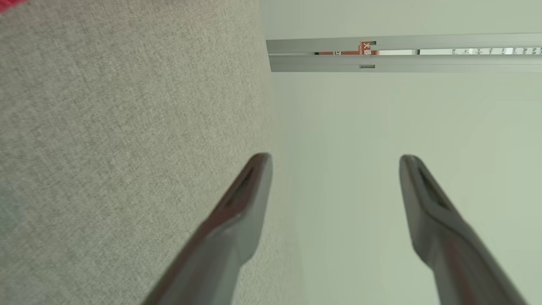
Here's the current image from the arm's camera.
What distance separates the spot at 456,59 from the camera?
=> 63.7 centimeters, roughly.
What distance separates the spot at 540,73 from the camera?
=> 59.9 centimeters, roughly.
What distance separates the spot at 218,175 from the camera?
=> 27.3 centimeters, roughly.
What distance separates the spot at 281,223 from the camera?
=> 44.9 centimeters, roughly.
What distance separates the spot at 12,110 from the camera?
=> 13.5 centimeters, roughly.
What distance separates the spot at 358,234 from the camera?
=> 97.9 centimeters, roughly.
